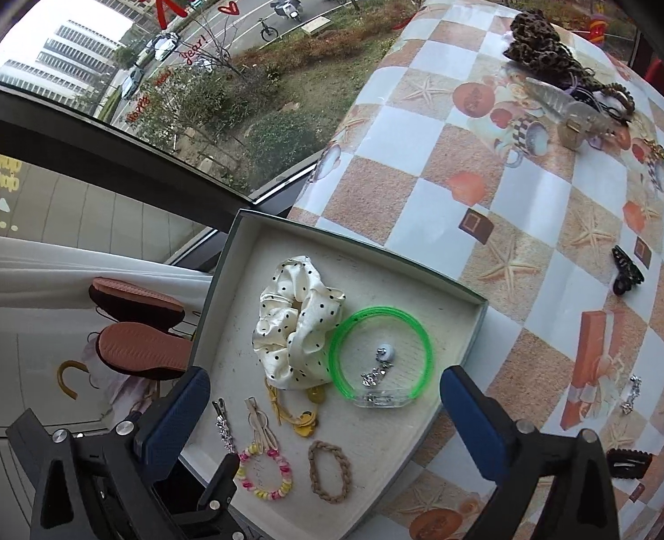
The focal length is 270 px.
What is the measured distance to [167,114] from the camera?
9.089 feet

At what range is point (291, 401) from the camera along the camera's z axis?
21.6 centimetres

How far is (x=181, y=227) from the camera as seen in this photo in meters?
1.98

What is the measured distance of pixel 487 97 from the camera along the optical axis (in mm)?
195

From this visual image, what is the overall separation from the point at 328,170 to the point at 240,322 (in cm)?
17.0

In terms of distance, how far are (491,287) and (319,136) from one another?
137.4 cm

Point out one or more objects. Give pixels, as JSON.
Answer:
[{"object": "leopard scrunchie", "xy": [536, 46]}, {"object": "clear clip", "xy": [566, 108]}, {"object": "silver earring", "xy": [632, 396]}]

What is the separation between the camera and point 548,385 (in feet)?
0.47

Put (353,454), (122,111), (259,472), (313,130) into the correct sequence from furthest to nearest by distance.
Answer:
(122,111) > (313,130) > (259,472) > (353,454)

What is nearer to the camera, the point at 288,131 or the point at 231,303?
the point at 231,303

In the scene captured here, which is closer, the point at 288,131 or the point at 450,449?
the point at 450,449

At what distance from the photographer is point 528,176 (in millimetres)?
175

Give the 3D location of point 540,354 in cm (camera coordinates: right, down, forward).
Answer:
(15.6, 5.8, 15.2)

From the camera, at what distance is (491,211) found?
0.606 ft

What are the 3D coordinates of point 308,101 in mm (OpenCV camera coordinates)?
(-132, -1016, 1414)

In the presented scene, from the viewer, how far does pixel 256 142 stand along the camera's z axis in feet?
5.08

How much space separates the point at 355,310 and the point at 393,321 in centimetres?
3.1

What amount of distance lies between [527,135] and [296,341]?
262mm
